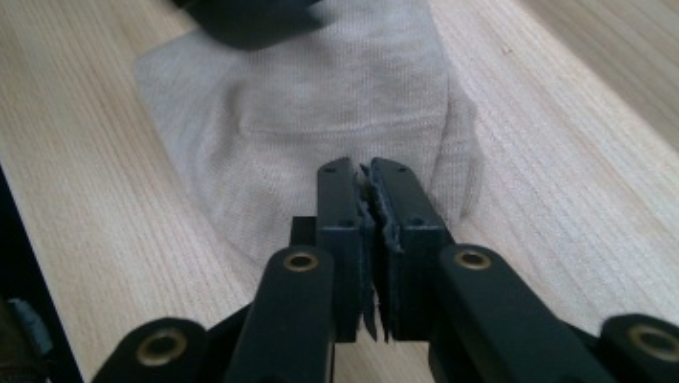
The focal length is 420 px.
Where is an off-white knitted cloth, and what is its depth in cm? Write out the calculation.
Location: (349, 92)
Opposite edges: (183, 180), (450, 65)
Span in pixels = √((450 − 183)² + (180 − 65)²) = 291 px
Physical span ≈ 9.2 cm
Depth = focal length × physical span ÷ span in pixels = 420 × 9.2 ÷ 291 = 13.3 cm
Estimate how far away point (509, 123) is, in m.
0.126
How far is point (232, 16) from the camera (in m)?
0.064
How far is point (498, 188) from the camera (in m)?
0.120
